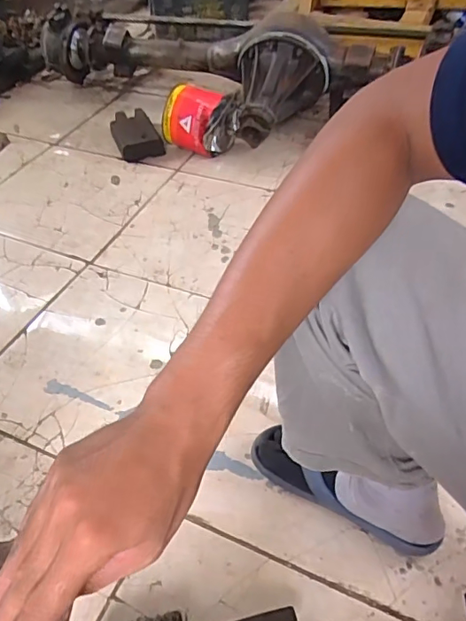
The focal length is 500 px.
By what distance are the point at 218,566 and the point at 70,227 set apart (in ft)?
2.70

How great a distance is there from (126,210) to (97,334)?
41.3cm

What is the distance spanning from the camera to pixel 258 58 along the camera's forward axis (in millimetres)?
1379

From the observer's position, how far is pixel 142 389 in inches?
32.62

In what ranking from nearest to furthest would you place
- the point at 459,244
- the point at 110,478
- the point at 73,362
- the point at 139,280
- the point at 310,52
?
the point at 110,478
the point at 459,244
the point at 73,362
the point at 139,280
the point at 310,52

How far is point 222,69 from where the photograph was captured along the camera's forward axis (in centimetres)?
151.0

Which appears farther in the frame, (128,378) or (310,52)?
(310,52)

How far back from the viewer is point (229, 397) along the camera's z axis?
29.3 cm

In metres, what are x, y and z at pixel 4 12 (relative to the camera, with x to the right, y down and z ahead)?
(-0.998, -1.282, 2.130)

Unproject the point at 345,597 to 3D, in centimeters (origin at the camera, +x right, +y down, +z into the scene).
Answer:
(13.1, 34.5, 60.1)

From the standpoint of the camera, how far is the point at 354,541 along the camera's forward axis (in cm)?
65.3

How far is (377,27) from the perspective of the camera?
5.094 feet

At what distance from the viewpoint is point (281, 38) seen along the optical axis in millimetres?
1324

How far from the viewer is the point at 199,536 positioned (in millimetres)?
647

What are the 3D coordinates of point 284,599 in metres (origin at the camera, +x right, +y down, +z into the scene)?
(0.059, 0.348, 0.596)

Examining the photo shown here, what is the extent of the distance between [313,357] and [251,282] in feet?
0.54

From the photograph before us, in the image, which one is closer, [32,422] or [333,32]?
[32,422]

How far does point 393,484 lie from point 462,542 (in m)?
0.20

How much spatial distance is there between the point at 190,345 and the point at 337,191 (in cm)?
12.7

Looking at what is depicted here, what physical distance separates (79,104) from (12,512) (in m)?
1.38

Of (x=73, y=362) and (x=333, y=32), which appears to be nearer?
(x=73, y=362)

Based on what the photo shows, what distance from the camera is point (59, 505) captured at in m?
0.25

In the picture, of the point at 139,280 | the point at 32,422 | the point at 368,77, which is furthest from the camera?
the point at 368,77
